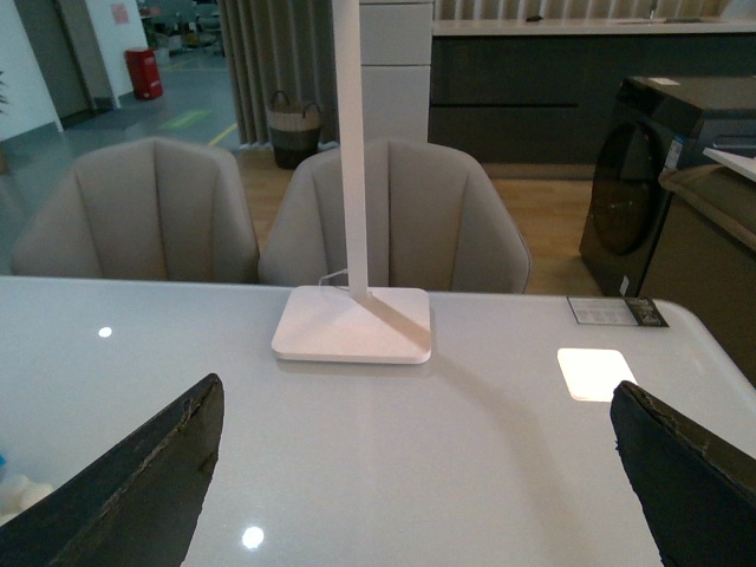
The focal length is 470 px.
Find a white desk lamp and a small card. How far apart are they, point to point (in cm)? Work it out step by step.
White desk lamp: pixel (379, 325), depth: about 68.1 cm
Small card: pixel (631, 312), depth: about 73.0 cm
Offset across the image: about 39.3 cm
Depth offset = 73.0 - 68.1 = 4.9 cm
Straight-line distance = sqrt(offset across the image^2 + depth offset^2) = sqrt(39.3^2 + 4.9^2) = 39.6 cm
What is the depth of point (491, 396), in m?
0.59
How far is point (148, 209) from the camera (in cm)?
96.0
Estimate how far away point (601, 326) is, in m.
0.71
